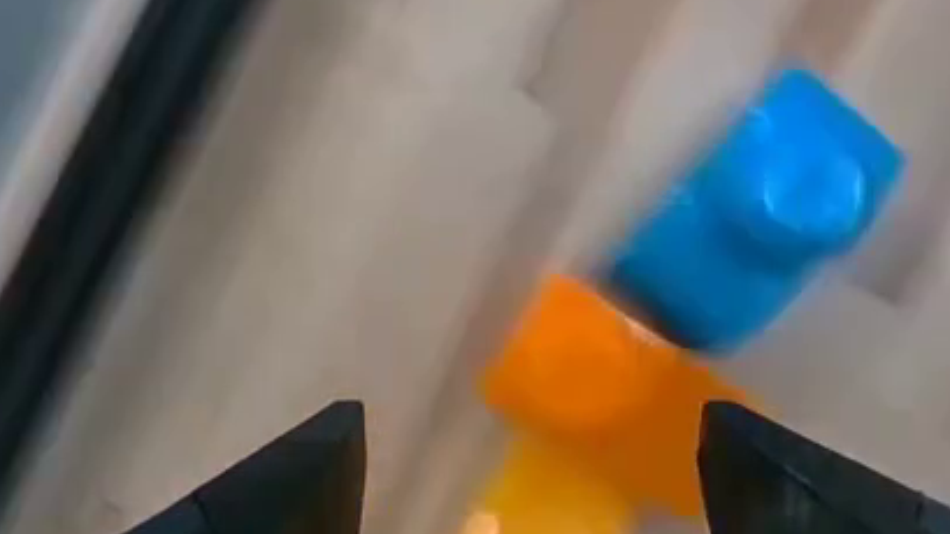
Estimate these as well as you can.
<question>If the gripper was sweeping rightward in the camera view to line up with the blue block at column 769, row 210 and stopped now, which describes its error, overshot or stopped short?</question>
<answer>stopped short</answer>
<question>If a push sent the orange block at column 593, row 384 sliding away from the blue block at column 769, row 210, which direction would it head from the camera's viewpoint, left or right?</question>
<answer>left</answer>
